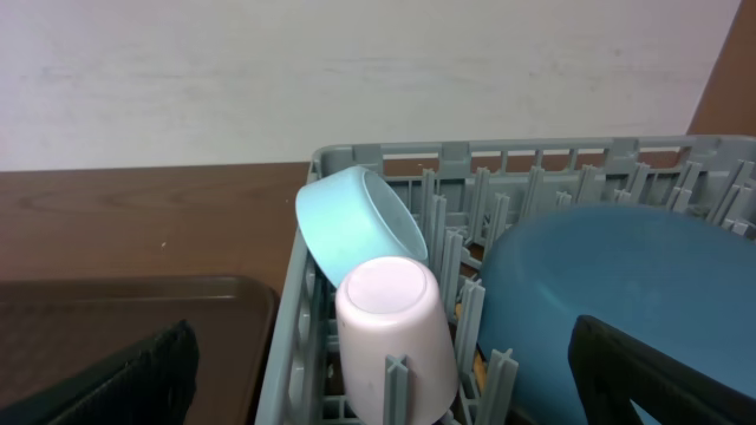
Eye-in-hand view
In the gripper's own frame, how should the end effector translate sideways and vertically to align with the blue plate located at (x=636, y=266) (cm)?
15.3 to the right, then 5.1 down
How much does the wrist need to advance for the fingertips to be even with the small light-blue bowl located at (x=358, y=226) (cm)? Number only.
15.2
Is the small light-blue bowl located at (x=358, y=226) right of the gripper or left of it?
left
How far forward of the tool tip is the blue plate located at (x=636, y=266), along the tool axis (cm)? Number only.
11.9
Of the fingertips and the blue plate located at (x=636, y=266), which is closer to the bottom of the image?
the fingertips
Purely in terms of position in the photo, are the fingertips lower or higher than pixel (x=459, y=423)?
higher
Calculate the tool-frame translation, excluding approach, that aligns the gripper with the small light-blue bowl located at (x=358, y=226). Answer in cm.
1.1 to the left, then 4.2 down
